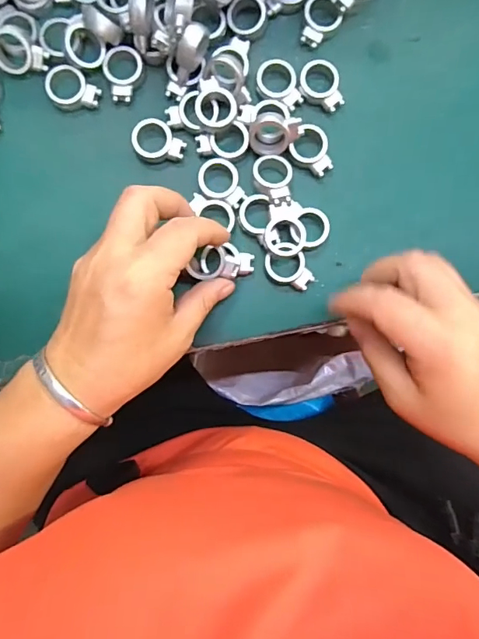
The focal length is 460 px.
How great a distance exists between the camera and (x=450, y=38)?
1.046 ft

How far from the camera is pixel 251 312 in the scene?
0.31 m

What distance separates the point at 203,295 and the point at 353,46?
0.20 metres

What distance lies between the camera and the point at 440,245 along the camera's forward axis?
310 millimetres

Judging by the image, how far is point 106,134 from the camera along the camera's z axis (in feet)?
1.00

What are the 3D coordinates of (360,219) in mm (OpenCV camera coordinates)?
(81, -67, 309)

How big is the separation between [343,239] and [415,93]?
0.11 metres

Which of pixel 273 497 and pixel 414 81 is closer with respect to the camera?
pixel 273 497

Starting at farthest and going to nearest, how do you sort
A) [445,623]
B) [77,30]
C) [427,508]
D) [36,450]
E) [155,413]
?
[155,413]
[427,508]
[77,30]
[36,450]
[445,623]

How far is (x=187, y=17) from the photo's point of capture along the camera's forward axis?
0.27 meters

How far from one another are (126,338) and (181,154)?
13.9 centimetres

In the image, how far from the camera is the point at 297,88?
12.00 inches

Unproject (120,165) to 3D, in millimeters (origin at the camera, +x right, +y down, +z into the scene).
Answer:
(-79, -102, 305)

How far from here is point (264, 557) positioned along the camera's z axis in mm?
217

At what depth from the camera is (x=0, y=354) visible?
0.30 m

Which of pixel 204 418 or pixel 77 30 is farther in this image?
pixel 204 418

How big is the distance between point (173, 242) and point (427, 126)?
0.20m

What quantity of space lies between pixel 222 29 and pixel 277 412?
38.8 centimetres

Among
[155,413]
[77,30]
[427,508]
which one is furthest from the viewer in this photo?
[155,413]

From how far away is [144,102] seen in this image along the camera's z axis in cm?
30.6

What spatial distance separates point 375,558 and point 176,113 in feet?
0.93

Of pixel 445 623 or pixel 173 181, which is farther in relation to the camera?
pixel 173 181

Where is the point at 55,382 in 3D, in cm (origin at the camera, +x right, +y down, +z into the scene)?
(-9.5, 3.3, 23.7)
